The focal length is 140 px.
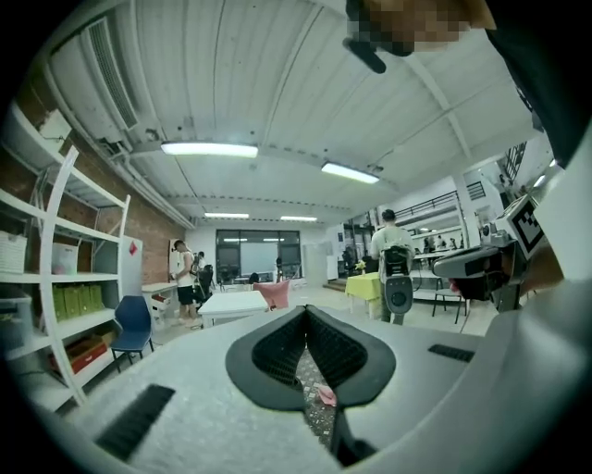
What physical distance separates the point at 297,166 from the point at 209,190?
2133mm

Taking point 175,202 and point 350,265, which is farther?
point 350,265

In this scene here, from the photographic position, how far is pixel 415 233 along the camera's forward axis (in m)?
2.472

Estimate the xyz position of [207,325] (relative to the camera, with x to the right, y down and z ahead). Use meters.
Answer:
(-0.773, 0.732, 0.917)

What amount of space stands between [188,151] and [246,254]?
4188 millimetres

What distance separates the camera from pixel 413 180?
2.836 meters

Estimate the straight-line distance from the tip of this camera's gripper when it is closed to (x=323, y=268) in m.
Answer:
5.645

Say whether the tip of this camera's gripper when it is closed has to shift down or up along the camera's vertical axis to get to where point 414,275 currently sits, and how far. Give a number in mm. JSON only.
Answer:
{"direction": "down", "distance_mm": 754}

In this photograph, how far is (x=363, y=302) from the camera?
302.3 centimetres

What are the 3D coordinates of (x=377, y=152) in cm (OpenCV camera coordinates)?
(135.0, -149.8, 205.2)

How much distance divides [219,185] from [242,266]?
3150mm

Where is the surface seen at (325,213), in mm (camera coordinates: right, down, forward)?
(794, -788, 4508)

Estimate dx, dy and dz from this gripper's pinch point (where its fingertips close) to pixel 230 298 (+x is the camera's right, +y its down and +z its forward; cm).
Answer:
(-79.1, 63.2, 128.0)

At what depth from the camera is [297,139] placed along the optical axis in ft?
5.925

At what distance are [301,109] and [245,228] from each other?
4459 mm

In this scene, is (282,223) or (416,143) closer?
(416,143)

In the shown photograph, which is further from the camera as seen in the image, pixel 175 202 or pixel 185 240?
pixel 185 240

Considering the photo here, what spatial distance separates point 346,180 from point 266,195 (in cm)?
199.9

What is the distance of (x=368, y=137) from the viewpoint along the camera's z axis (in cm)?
174.7

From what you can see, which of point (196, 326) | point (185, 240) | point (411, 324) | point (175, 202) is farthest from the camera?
point (185, 240)

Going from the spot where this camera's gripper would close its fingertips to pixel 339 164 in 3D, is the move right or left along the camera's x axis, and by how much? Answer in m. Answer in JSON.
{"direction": "right", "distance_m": 0.571}

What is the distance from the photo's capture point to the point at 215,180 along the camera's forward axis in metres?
2.544

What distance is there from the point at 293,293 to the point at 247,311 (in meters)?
3.980

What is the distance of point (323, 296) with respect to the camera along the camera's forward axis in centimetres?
400.5

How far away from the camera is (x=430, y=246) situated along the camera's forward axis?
16.039 ft

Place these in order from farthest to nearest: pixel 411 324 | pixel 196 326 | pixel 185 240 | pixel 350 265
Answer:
pixel 350 265 > pixel 185 240 > pixel 196 326 > pixel 411 324

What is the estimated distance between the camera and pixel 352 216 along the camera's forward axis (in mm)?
4994
